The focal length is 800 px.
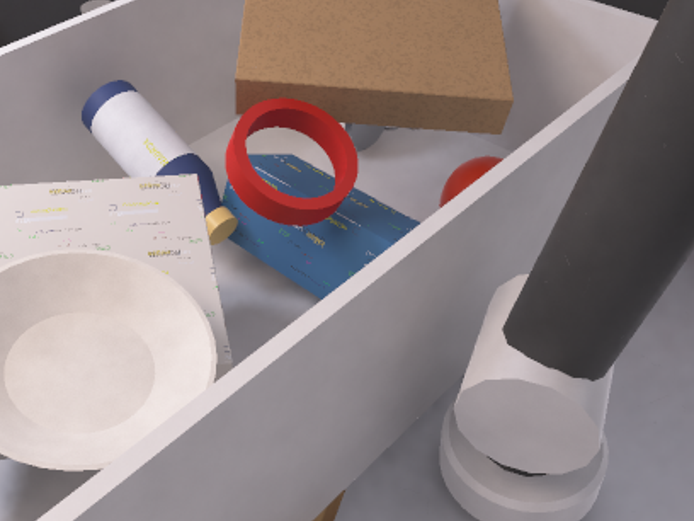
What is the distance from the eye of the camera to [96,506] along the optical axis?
0.33 meters

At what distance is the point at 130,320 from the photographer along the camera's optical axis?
473 mm

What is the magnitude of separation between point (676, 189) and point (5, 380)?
1.132ft

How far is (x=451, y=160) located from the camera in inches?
31.17

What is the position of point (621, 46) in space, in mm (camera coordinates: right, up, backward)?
(226, 176, -663)

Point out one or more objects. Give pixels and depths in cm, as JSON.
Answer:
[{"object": "box", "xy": [375, 41], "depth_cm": 61.3}, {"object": "bottle", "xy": [152, 147], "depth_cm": 64.0}, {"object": "plate", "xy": [72, 356], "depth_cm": 44.7}]

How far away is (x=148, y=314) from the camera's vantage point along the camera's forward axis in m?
0.47

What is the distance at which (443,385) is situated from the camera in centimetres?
57.5

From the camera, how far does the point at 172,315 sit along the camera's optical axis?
0.47 meters

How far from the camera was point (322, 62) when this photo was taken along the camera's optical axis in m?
0.59

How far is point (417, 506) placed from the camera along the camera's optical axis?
516 millimetres

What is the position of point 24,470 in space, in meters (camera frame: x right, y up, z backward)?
(-0.218, -0.142, -0.534)
